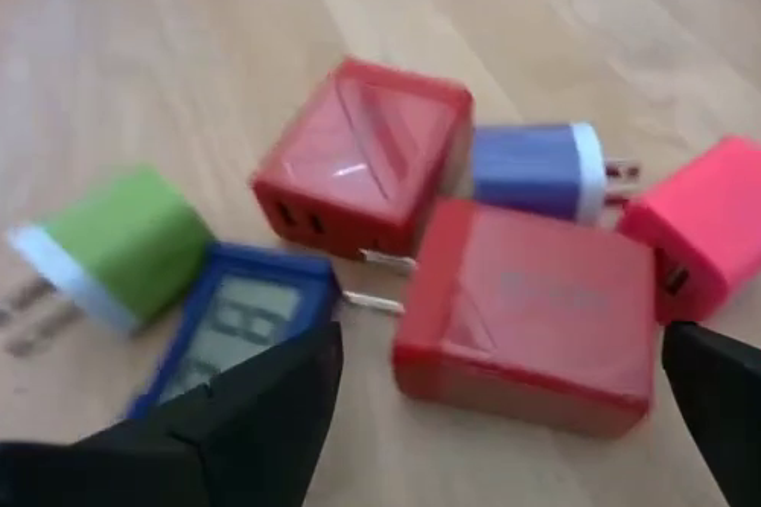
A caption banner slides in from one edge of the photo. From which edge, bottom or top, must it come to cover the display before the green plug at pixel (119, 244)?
Bottom
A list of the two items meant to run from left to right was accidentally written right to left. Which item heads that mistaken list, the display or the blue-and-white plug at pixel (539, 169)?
The blue-and-white plug
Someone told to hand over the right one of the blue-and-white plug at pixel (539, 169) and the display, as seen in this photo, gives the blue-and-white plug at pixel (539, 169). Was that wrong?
No
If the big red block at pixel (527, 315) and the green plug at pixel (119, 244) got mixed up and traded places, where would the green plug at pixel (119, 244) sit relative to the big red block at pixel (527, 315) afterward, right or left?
Right
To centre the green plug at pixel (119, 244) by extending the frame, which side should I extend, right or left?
Left
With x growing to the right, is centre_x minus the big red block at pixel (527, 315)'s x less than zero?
Yes
